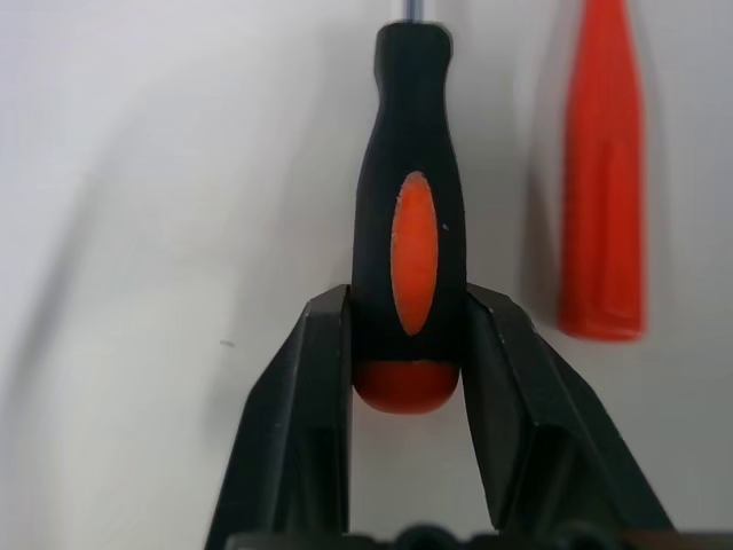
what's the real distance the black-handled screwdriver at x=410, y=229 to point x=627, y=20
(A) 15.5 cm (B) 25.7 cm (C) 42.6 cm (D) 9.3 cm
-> D
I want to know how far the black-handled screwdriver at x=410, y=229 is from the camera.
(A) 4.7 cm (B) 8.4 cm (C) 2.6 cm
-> B
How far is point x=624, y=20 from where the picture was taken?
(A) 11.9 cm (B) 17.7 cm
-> A
